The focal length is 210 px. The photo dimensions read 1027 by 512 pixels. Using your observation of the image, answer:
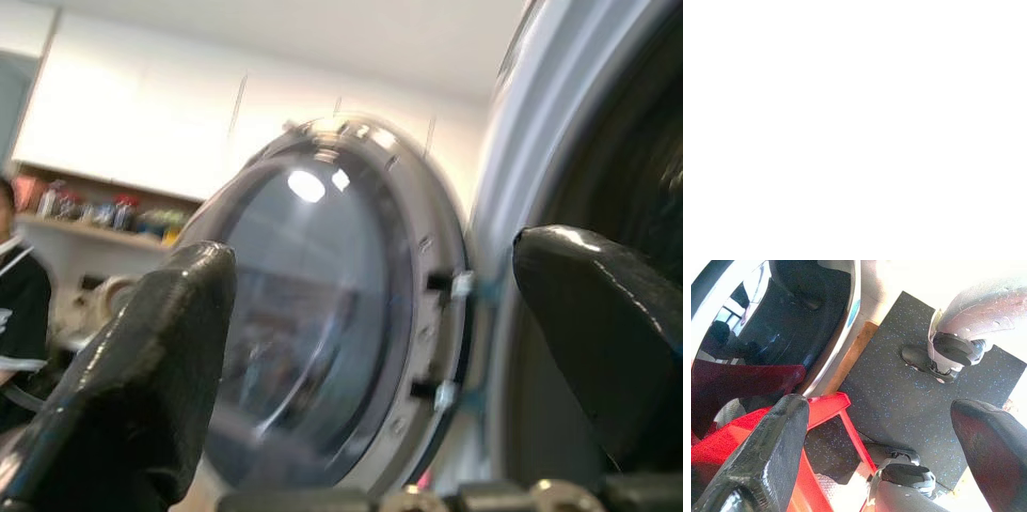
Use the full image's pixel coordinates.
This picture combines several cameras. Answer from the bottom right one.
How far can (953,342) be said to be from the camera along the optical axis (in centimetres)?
32.2

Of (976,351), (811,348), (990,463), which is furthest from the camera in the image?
(811,348)

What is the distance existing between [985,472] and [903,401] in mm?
614

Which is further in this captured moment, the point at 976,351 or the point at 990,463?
the point at 976,351

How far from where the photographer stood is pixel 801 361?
24.41 inches

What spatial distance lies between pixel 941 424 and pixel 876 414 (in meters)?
0.207

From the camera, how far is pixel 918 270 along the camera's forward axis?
2.079ft

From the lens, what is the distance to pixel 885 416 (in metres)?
0.684

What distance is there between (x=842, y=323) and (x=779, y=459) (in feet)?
1.992

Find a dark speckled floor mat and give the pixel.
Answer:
(921, 402)

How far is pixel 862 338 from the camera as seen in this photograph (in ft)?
2.523

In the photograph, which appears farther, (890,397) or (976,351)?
(890,397)

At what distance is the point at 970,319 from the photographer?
0.273 metres

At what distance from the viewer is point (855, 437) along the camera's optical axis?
0.547m

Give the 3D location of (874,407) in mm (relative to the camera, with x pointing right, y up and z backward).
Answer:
(49, -75, -688)

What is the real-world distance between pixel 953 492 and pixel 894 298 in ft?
2.328

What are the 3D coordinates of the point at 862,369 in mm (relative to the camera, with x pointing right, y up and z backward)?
(10, 49, -701)

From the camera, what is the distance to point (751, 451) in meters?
0.061
